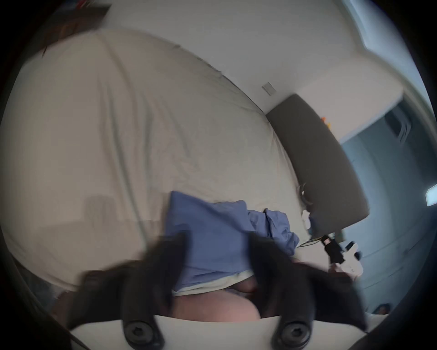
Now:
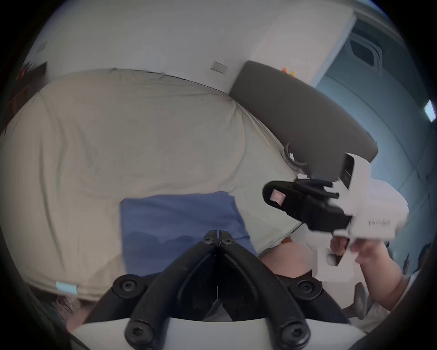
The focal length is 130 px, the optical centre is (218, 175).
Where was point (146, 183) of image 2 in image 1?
[233, 191]
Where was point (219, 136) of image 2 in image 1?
[266, 162]
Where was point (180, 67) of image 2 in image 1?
[237, 73]
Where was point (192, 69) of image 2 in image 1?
[246, 80]
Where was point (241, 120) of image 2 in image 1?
[277, 149]
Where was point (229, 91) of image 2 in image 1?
[267, 112]
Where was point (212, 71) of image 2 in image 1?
[262, 89]
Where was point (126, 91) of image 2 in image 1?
[198, 80]
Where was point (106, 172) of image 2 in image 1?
[203, 169]
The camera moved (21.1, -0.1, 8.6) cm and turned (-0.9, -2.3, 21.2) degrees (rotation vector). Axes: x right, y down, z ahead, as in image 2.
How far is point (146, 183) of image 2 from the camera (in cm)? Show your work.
In image 1: (233, 191)
Lens distortion: too large to triangulate
Depth by eye ≈ 24.5 cm
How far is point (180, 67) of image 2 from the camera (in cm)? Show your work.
In image 1: (237, 73)
Lens distortion: too large to triangulate
Depth by eye ≈ 93.9 cm
